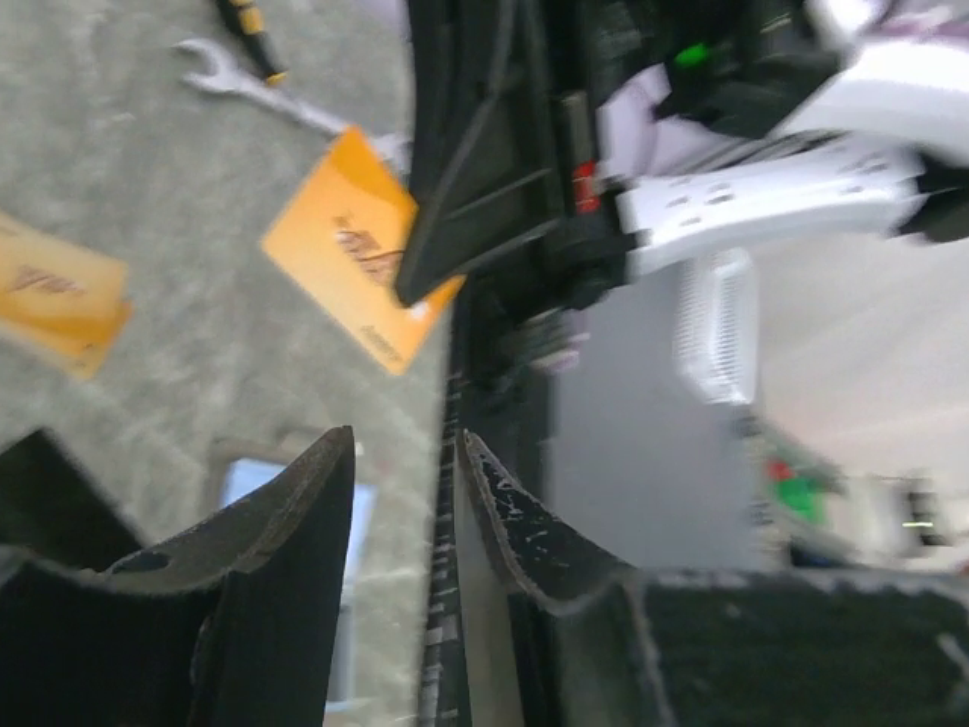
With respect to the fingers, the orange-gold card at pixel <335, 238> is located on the left.
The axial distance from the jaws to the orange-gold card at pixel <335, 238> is 3.7 inches.
